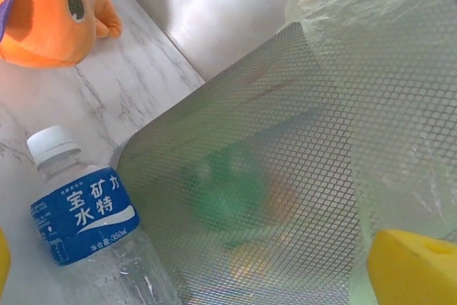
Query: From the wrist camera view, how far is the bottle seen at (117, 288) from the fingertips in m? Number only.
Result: 0.153
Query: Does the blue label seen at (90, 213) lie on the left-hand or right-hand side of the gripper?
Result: left
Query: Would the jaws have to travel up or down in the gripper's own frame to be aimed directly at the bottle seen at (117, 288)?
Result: down
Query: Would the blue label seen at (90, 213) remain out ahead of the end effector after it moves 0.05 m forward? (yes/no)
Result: Yes.
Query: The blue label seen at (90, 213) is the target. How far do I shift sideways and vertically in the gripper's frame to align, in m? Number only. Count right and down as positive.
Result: [-0.062, 0.081]
